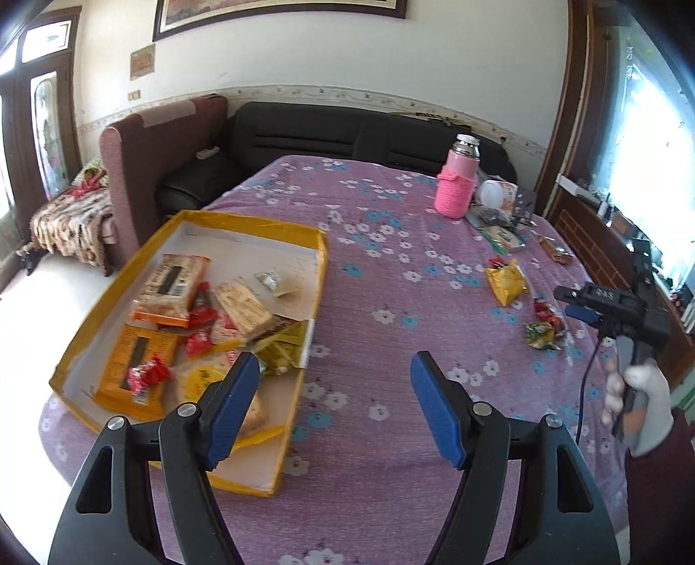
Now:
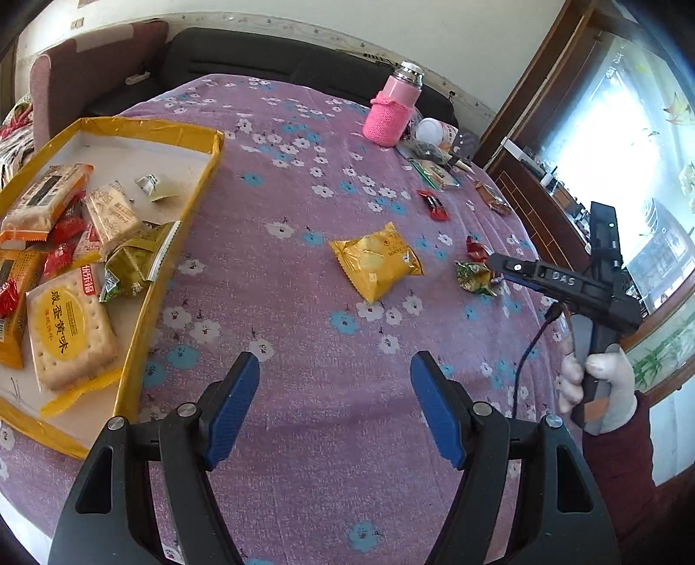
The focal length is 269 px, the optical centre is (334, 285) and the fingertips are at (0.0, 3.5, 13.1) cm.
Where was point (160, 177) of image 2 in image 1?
[279, 275]
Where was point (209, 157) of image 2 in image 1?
[316, 253]
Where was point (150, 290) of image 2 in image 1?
[300, 374]
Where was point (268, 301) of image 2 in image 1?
[381, 376]
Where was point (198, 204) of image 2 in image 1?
[319, 300]
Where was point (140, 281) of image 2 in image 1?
[289, 367]
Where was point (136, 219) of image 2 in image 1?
[269, 313]
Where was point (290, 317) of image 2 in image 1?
[399, 387]
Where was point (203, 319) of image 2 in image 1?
[334, 391]
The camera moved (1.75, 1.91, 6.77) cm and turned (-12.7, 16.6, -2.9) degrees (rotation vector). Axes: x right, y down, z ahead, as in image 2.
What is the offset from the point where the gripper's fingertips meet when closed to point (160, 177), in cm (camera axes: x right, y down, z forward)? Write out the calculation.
Match in image 1: (279, 275)
Lens distortion: too large to triangulate
Estimated depth ≈ 19.7 cm
Right of the camera ≈ -16.3 cm
Down from the camera ≈ -10.0 cm
Offset = (right, down, depth) − fingertips = (-16.3, -10.0, 19.7) − (0.0, 3.5, 13.1) = (-16.3, -13.5, 6.6) cm
If I closed now, would that point be between the fingertips? no
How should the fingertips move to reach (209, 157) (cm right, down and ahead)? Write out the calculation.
Match in image 1: (316, 253)
Lens distortion: too large to triangulate
Estimated depth ≈ 25.8 cm
Right of the camera ≈ -14.4 cm
Down from the camera ≈ -14.7 cm
Offset = (right, down, depth) − fingertips = (-14.4, -14.7, 25.8) − (0.0, 3.5, 13.1) = (-14.4, -18.2, 12.7) cm
If I closed now, would that point be between the fingertips? no
